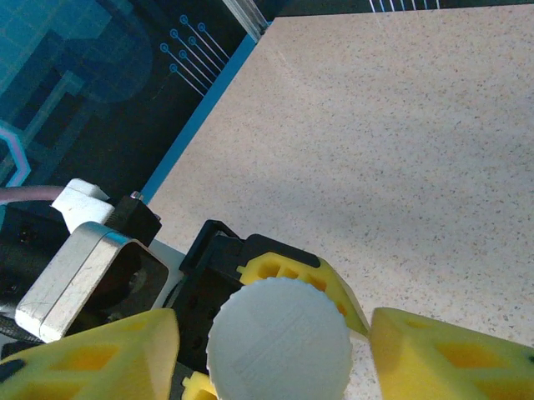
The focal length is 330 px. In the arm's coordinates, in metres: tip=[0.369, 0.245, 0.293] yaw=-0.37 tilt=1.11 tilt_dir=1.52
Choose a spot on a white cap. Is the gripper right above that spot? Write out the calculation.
White cap: at (279, 337)
Going straight down, the gripper lands at: (273, 324)
Error right in the picture ≈ 0.002 m
Error up in the picture ≈ -0.003 m
Picture right, in the arm's axes = (cos(yaw), sin(yaw)) = (cos(-0.37), sin(-0.37)) = (0.932, -0.362)
Picture up, in the arm's axes = (-sin(yaw), cos(yaw)) = (0.362, 0.932)
Move = error right · picture right + error up · picture up = 0.002 · (0.932, -0.362) + (-0.003) · (0.362, 0.932) = (0.001, -0.004) m
Target = tip + move = (0.369, 0.245) + (0.001, -0.004) = (0.370, 0.241) m
Length of the move = √(0.001² + (-0.004)²) = 0.004 m
Lined up (within 0.02 m)? 0.004 < 0.02, so yes
